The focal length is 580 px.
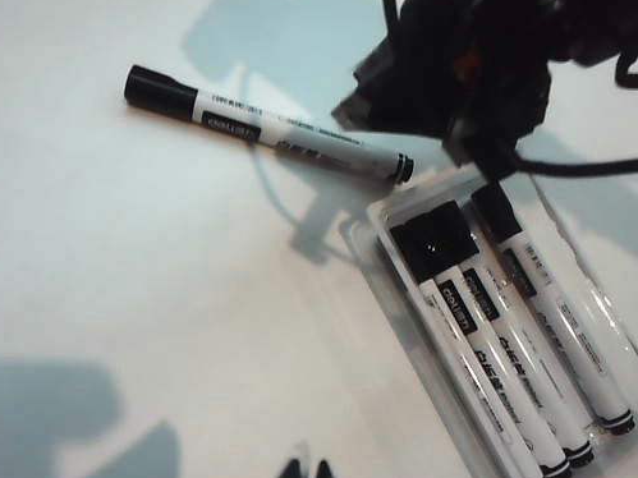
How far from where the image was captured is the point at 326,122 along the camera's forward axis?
308 mm

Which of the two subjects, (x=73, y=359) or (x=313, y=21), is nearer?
(x=73, y=359)

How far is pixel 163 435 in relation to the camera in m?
0.239

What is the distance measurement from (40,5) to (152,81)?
68mm

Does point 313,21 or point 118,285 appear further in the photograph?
point 313,21

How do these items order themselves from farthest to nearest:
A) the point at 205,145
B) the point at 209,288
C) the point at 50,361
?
the point at 205,145
the point at 209,288
the point at 50,361

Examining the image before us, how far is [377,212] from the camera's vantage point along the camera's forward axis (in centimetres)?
27.5

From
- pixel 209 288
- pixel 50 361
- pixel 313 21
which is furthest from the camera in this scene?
pixel 313 21

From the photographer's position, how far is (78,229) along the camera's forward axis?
0.258m

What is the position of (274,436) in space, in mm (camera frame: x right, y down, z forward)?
(-19, 85, 250)

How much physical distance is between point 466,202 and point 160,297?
0.163 metres

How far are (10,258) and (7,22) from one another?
113 millimetres

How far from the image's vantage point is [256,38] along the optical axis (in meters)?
0.313

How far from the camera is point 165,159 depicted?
27.8 cm

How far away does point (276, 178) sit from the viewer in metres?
0.290

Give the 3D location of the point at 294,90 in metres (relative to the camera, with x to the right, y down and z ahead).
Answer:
(-0.013, -0.078, 0.309)

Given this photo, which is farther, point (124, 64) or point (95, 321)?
point (124, 64)

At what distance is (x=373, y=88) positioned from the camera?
228mm

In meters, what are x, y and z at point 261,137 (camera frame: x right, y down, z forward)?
(-0.028, -0.049, 0.286)

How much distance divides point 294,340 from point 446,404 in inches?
3.15

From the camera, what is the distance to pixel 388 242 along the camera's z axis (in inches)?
10.85

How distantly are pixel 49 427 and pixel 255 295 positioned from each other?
0.095 m

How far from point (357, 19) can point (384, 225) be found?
0.444ft
